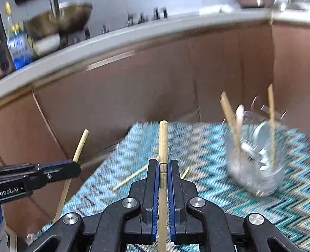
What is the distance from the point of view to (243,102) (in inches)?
36.01

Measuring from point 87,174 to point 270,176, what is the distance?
2.062ft

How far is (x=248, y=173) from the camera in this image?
0.33 meters

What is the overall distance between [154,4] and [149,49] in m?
0.68

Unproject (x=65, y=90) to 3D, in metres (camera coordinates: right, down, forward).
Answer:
(-0.284, -0.108, 0.545)

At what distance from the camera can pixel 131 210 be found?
0.245ft

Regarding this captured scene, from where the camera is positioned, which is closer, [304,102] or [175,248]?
[175,248]

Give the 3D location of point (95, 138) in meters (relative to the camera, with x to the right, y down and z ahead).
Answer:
(-0.215, 0.047, 0.657)

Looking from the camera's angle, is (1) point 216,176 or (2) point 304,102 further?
(2) point 304,102

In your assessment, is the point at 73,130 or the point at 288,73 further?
the point at 288,73

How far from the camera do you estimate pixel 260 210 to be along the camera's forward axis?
0.30 m

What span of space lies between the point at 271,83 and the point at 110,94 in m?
0.94

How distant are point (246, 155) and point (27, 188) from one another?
0.33 m

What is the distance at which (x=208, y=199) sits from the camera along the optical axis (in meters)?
0.36

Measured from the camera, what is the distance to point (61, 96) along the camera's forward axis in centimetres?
54.6

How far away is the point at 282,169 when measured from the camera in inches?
11.48

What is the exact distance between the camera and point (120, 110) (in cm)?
65.4
